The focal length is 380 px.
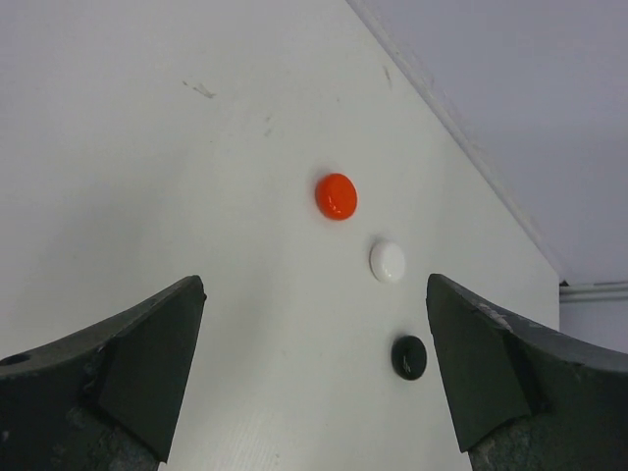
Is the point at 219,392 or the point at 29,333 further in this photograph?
the point at 219,392

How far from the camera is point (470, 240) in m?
0.602

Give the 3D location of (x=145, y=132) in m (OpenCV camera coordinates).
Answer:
(-0.130, -0.076, 0.283)

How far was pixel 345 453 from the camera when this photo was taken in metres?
0.357

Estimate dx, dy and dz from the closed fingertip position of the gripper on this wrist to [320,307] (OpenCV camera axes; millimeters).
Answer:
(3, 51, 219)

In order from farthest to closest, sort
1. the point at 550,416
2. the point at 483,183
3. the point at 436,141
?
the point at 483,183
the point at 436,141
the point at 550,416

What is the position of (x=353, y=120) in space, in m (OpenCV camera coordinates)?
(0.040, -0.136, 0.455)

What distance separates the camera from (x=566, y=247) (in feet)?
2.571

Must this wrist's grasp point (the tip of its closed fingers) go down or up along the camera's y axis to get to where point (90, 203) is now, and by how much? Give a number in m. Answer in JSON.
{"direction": "up", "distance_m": 0.040}

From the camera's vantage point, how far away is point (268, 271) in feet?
1.099

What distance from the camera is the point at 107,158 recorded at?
261 mm

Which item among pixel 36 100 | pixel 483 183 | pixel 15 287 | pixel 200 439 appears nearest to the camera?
pixel 15 287

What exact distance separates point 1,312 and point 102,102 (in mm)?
149

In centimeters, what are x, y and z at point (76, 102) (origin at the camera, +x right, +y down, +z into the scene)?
(-16.4, -8.9, 25.4)

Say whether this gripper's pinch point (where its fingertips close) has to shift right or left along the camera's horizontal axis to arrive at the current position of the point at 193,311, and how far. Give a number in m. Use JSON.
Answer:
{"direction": "left", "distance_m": 0.043}

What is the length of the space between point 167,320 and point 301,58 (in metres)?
0.369

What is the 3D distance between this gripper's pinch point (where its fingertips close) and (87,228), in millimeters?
178

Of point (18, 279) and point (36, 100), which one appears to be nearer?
point (18, 279)

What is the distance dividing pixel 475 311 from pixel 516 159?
616 mm

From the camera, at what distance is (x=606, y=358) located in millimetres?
73

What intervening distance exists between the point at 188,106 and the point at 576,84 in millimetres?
489

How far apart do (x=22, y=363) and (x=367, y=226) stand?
381 mm

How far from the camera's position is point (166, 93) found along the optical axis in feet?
0.980

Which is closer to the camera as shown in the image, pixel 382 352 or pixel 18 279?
pixel 18 279

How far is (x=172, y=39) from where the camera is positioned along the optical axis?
31.1 cm

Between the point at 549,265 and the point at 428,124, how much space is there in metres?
0.496

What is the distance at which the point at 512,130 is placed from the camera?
1.921 feet
